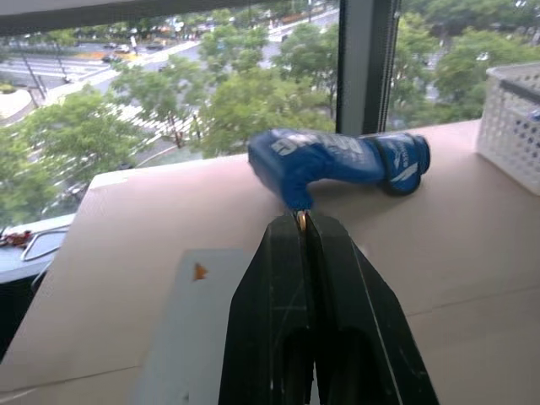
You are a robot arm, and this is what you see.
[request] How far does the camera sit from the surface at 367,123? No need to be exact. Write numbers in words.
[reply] Eight hundred fifty-three millimetres.
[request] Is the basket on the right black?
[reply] No, it's white.
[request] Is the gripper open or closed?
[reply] The gripper is closed.
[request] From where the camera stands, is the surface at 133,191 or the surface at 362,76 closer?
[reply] The surface at 133,191.
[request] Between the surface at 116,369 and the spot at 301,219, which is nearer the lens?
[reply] The spot at 301,219.
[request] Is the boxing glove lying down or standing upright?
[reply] Lying down on its side.
